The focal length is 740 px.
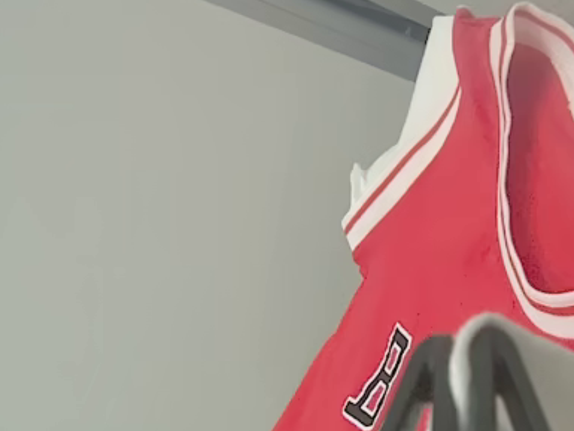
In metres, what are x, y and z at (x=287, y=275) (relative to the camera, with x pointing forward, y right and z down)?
(0.837, 0.002, 0.067)

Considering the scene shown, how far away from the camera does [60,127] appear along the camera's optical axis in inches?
28.84

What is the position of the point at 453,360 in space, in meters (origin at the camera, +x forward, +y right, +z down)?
(0.095, 0.022, 0.019)

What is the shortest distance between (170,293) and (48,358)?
0.566ft

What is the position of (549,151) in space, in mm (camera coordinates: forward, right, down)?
(261, 97, -24)

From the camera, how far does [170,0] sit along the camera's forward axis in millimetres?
656

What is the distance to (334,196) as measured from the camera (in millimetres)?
761

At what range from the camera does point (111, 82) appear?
703 millimetres

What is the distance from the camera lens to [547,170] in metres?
0.257

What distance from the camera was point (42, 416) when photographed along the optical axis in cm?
97.4

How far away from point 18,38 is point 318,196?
29.9cm

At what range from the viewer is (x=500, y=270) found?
10.34 inches

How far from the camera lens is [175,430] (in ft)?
3.282

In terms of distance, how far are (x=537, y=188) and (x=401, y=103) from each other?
0.450 metres

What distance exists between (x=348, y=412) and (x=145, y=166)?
43.9 centimetres

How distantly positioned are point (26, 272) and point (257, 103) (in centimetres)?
31.5

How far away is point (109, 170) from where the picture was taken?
2.491 feet
